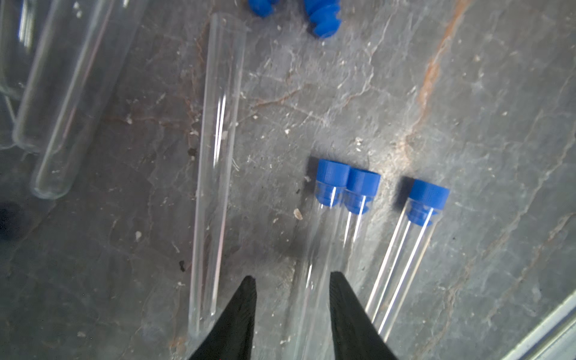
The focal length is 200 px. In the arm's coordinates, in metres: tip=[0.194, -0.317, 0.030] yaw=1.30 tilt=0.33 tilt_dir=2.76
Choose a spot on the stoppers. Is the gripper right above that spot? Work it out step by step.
Stoppers: at (331, 177)
Spot straight below the gripper: (289, 265)
Offset right in the image ≈ 0.019 m
Offset up in the image ≈ 0.050 m
Image right, in the arm's axes = (cos(yaw), sin(yaw)) = (cos(1.30), sin(1.30)) = (0.267, 0.964)
Image up, in the arm's axes = (-sin(yaw), cos(yaw)) = (-0.964, 0.267)
Move = offset right * image right + offset up * image up = 0.019 * (0.267, 0.964) + 0.050 * (-0.964, 0.267) = (-0.043, 0.032) m
Target = tip + move = (0.194, -0.317) + (-0.043, 0.032) = (0.151, -0.285) m
Distance to move = sqrt((-0.043)^2 + 0.032^2) = 0.054 m
Lined up (within 0.02 m)? 0.054 >= 0.02, so no
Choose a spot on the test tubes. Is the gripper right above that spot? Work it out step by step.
Test tubes: at (318, 249)
Spot straight below the gripper: (289, 265)
Offset right in the image ≈ 0.016 m
Offset up in the image ≈ 0.010 m
Image right, in the arm's axes = (cos(yaw), sin(yaw)) = (cos(1.30), sin(1.30)) = (0.267, 0.964)
Image up, in the arm's axes = (-sin(yaw), cos(yaw)) = (-0.964, 0.267)
Move = offset right * image right + offset up * image up = 0.016 * (0.267, 0.964) + 0.010 * (-0.964, 0.267) = (-0.005, 0.018) m
Target = tip + move = (0.194, -0.317) + (-0.005, 0.018) = (0.189, -0.299) m
Distance to move = sqrt((-0.005)^2 + 0.018^2) = 0.019 m
Lined up (within 0.02 m)? 0.019 < 0.02, so yes
